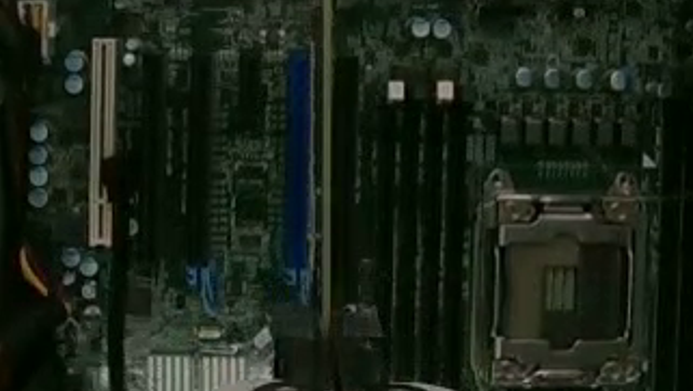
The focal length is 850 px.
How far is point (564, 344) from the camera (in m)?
0.368
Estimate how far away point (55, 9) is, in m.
0.362
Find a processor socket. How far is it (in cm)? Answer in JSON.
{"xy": [553, 253], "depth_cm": 36.7}
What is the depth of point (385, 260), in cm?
36.7
